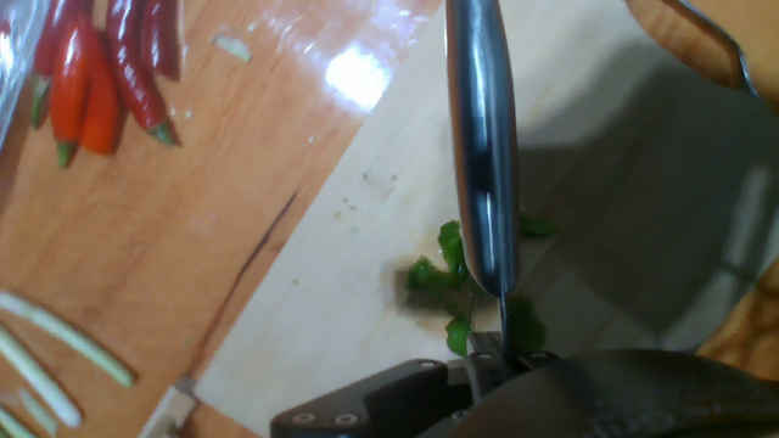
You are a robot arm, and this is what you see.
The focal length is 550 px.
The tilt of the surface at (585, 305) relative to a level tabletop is 1 deg.
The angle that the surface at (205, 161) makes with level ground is 0 deg.
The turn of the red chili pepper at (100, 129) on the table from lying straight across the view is 79 deg.
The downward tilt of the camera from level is 78 deg.
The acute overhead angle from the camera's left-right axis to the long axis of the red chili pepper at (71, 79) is 76 deg.
